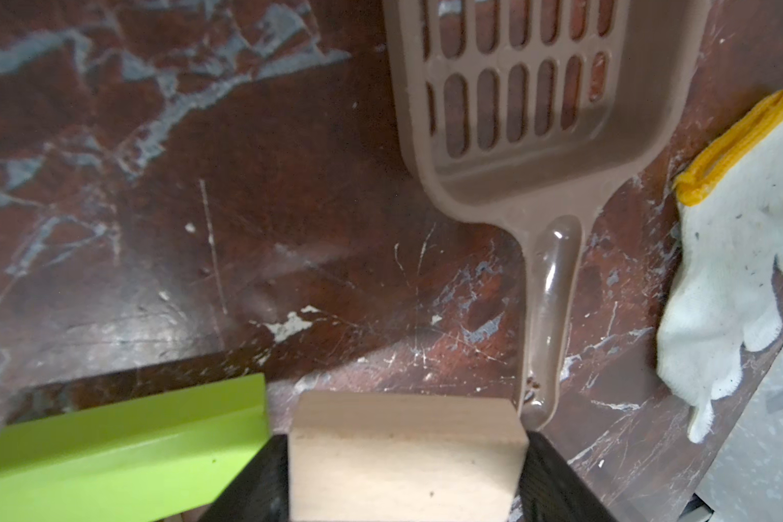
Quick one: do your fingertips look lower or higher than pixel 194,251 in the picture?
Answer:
lower
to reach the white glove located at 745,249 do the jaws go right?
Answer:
yep
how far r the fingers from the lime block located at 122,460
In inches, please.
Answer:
2.8 in
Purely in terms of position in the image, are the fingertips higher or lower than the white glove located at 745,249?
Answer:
lower
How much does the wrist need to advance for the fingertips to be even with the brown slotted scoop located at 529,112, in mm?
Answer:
53 mm
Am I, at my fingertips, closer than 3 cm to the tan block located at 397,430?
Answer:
yep
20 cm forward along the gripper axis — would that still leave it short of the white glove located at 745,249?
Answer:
nope
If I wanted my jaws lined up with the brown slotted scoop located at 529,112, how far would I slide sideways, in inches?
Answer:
1.5 in right
